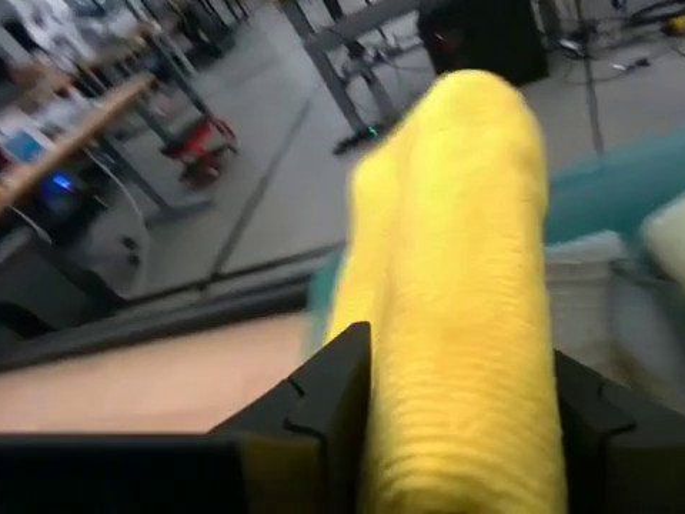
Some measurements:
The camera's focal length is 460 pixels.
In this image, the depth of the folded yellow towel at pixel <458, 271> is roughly 3.2 inches.
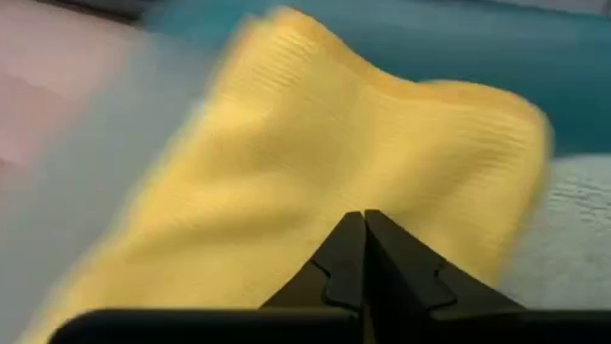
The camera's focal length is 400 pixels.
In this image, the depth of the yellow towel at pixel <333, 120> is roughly 4.6 inches.
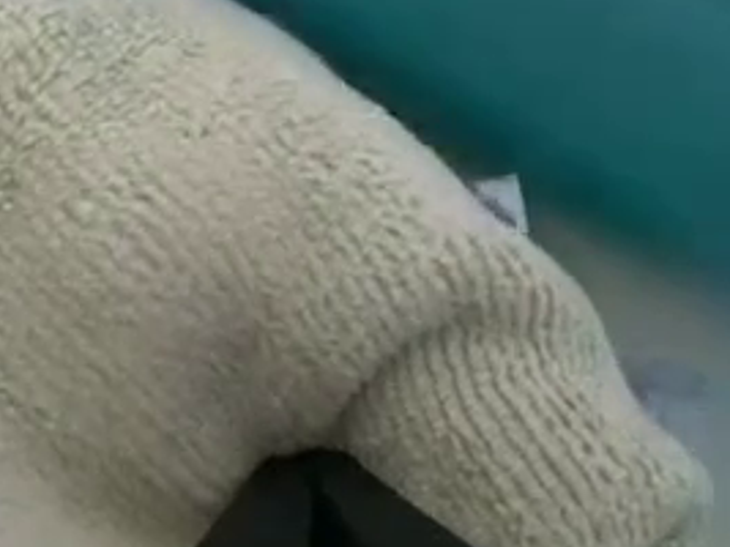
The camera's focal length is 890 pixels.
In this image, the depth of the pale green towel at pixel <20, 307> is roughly 3.6 inches.
